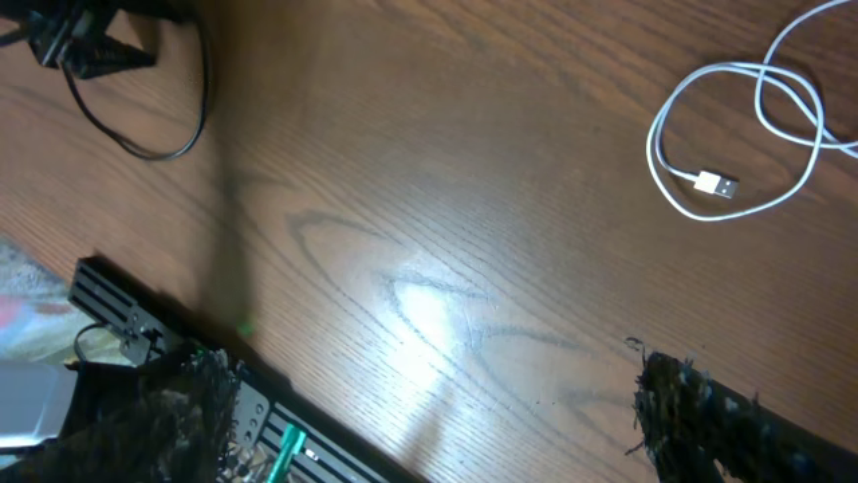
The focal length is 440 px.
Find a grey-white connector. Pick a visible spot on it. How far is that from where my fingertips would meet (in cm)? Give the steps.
Where the fingertips would meet: pixel (423, 399), depth ≈ 9.5 cm
Grey-white connector: pixel (711, 183), depth ≈ 31.7 cm
Ahead = object depth − fingertip depth = 31.7 − 9.5 = 22.2 cm
Right of the fingertips ≈ 21.0 cm
Down from the fingertips ≈ -7.6 cm
Straight-line distance = √(ahead² + right² + down²) = √(22.2² + 21.0² + (-7.6)²) = 31.5 cm
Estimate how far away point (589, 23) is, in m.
0.33
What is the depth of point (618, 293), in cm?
35.0
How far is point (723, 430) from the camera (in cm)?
6.3
